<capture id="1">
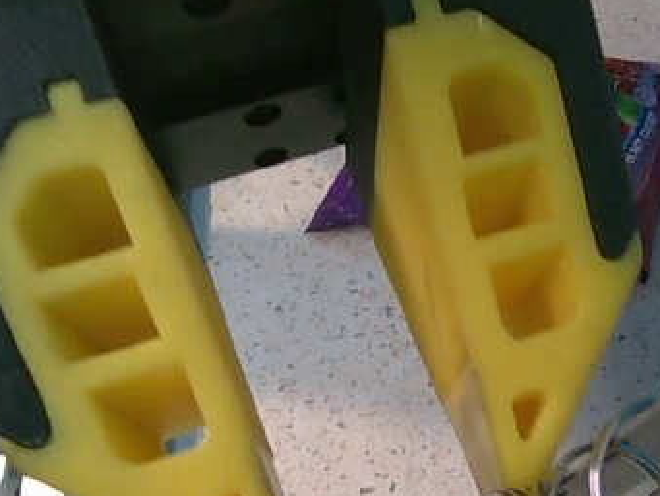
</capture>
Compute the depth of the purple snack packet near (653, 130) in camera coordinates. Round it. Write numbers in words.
Fourteen inches.
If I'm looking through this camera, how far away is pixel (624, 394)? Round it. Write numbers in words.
Eleven inches.
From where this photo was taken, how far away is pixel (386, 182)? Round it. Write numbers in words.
Five inches.
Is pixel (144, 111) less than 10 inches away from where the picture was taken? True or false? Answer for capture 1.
True.
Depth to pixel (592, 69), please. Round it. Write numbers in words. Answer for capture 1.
Four inches.
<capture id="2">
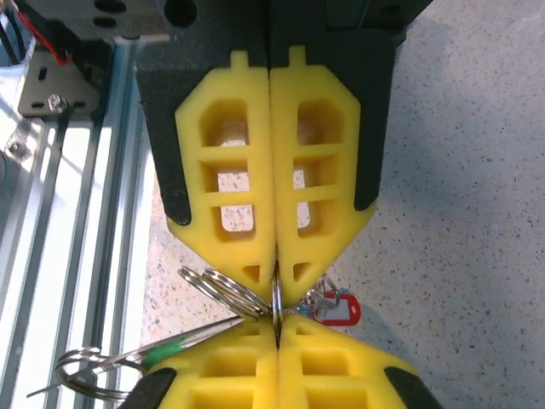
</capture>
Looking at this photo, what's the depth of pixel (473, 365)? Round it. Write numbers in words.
Nine inches.
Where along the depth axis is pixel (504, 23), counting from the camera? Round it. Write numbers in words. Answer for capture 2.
Fifteen inches.
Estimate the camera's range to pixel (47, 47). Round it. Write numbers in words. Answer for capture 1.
Four inches.
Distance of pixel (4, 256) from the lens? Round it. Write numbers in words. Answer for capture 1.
Three inches.
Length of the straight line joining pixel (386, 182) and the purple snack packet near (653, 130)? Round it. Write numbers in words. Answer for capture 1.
Eleven inches.
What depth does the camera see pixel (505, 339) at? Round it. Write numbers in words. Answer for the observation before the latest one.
Four inches.
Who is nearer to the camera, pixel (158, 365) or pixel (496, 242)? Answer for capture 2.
Pixel (158, 365).
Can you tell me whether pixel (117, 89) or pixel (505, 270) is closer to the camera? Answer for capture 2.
Pixel (505, 270).
